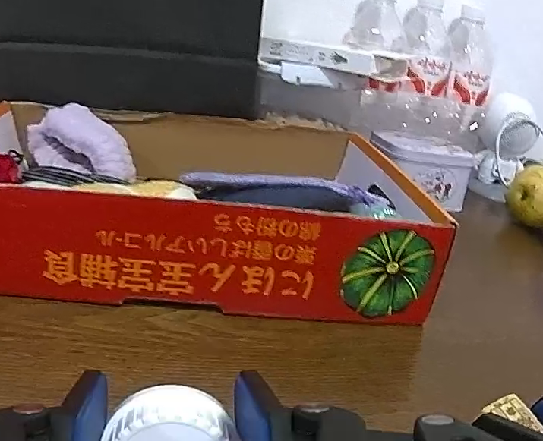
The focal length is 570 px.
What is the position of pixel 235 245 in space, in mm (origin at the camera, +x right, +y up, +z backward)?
(-20, -13, -306)

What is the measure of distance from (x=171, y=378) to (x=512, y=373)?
20.5 centimetres

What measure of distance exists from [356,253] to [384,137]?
0.975 ft

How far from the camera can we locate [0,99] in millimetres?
472

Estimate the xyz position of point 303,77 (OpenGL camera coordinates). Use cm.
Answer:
(3.2, 13.4, -52.2)

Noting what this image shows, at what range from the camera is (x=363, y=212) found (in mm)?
352

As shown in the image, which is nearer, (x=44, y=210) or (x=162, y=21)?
(x=44, y=210)

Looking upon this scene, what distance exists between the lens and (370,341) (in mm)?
326

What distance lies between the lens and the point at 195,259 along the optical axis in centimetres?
30.6

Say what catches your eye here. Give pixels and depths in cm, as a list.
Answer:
- red cardboard box (175, 262): 30.5 cm
- pear (538, 193): 55.5 cm
- purple cloth (79, 143): 42.4 cm

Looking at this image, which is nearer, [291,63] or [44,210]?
[44,210]

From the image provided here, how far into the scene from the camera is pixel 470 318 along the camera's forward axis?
372mm

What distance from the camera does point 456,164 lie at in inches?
22.50

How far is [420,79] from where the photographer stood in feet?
2.018

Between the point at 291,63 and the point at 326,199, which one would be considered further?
the point at 291,63

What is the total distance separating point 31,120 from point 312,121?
0.270 metres

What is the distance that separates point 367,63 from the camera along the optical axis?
0.500m

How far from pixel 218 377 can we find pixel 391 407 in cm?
8.9
